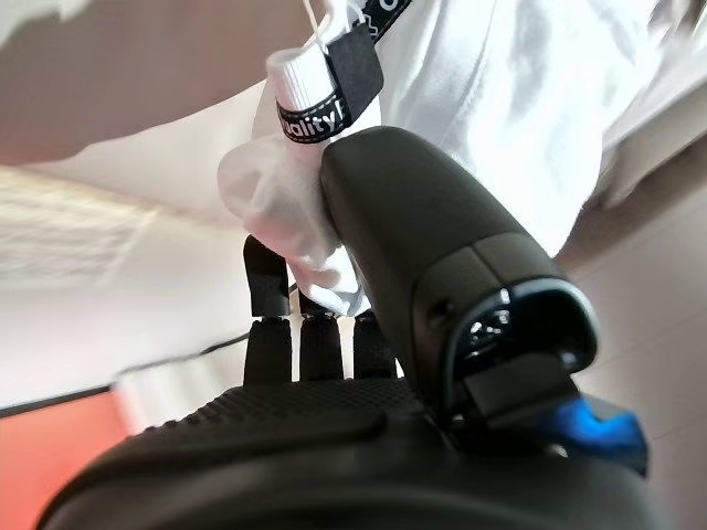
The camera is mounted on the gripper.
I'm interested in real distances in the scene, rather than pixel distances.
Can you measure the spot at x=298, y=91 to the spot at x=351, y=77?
1.5 cm
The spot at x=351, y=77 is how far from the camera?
8.9 cm
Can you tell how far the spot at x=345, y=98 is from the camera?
8.9 cm
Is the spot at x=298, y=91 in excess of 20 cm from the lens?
no
